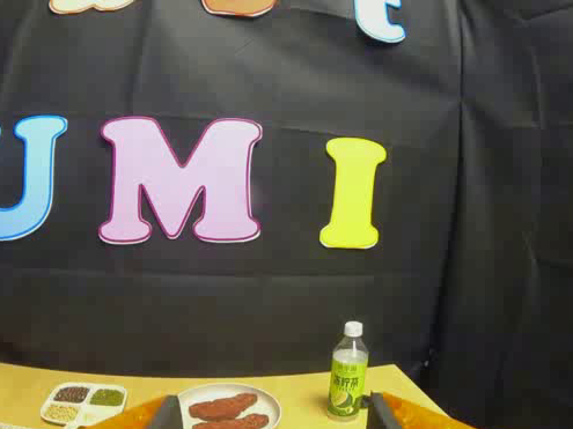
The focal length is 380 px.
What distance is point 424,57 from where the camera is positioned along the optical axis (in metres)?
0.929

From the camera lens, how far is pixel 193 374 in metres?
0.756

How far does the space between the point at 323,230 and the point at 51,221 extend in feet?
1.932

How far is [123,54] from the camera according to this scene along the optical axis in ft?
2.311

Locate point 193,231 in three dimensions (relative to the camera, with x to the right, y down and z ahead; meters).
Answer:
(-0.189, 0.039, 0.758)

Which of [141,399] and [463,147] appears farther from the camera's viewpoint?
[463,147]

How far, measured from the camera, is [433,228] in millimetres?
941

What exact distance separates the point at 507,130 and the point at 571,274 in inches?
17.60

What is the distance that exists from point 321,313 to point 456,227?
454 millimetres

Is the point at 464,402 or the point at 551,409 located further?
the point at 464,402

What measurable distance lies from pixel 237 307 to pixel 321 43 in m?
0.737

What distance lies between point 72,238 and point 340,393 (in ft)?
2.000

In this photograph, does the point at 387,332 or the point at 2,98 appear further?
the point at 387,332

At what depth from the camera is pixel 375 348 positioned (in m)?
0.898

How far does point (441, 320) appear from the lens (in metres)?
0.974

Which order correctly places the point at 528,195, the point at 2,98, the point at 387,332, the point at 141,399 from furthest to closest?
the point at 387,332, the point at 528,195, the point at 2,98, the point at 141,399

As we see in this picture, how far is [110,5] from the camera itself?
68.7cm

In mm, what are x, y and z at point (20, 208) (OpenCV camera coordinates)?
(-549, -27, 646)

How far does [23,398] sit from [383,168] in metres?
0.970

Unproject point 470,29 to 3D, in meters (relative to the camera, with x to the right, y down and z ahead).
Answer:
(0.558, -0.665, 0.930)

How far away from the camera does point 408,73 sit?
912 millimetres

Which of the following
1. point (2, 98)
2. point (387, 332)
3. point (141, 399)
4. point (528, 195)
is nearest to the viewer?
point (141, 399)

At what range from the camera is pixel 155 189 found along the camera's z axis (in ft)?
2.406
